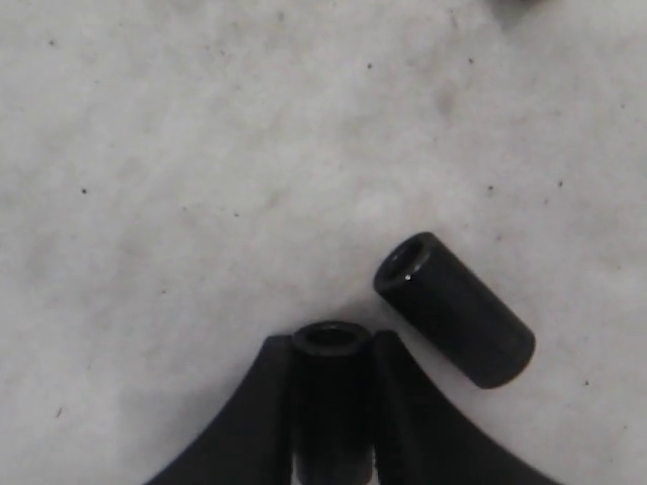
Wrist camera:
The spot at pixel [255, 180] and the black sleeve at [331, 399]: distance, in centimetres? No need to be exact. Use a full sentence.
A straight line from the spot at pixel [255, 180] to the black sleeve at [331, 399] would be 5 centimetres long.
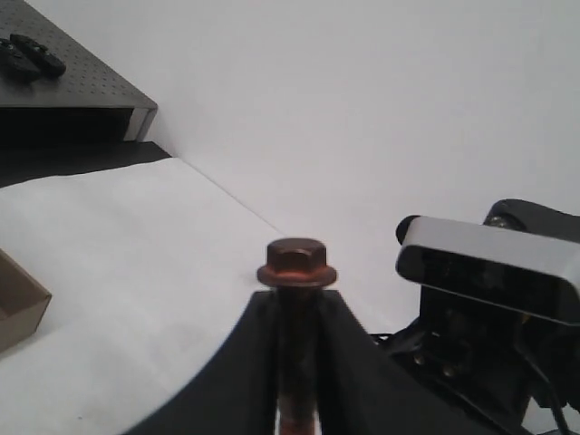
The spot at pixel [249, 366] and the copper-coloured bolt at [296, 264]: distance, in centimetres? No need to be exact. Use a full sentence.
A straight line from the spot at pixel [249, 366] to the copper-coloured bolt at [296, 264] would be 3 centimetres long.
